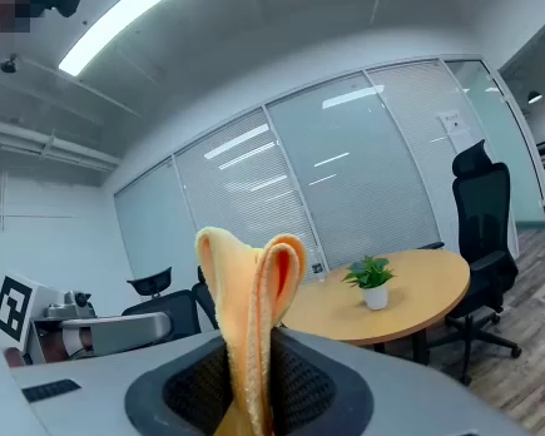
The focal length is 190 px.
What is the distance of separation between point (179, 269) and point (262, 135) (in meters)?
1.596

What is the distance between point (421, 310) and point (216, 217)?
65.44 inches

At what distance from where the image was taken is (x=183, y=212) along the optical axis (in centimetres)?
182.4

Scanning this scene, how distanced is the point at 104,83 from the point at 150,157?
1.263m

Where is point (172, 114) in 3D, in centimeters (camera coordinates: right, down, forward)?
(-115.4, -125.1, 192.6)

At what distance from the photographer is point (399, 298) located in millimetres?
651

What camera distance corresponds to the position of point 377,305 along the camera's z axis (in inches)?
24.90

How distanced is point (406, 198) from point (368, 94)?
106.2 cm

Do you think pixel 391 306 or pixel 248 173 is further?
pixel 248 173

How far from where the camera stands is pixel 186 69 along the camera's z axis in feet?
6.365

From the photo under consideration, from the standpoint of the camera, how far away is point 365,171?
1.596 m

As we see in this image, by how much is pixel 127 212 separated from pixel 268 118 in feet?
6.496

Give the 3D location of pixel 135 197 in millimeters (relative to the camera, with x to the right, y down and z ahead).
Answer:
(-1633, -276, 1944)

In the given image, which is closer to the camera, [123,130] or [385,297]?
[385,297]

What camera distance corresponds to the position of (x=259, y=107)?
1765 millimetres

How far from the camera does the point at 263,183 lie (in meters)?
1.719

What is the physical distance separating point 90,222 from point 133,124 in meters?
1.392

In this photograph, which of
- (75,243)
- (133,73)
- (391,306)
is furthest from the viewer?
(133,73)

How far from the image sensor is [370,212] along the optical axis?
5.147ft

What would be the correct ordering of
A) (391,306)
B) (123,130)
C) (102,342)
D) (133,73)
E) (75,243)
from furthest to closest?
(123,130), (133,73), (75,243), (391,306), (102,342)

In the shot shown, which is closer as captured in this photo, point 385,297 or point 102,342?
point 102,342

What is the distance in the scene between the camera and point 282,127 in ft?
5.674

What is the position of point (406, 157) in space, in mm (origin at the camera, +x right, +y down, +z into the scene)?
(1229, -566, 1542)
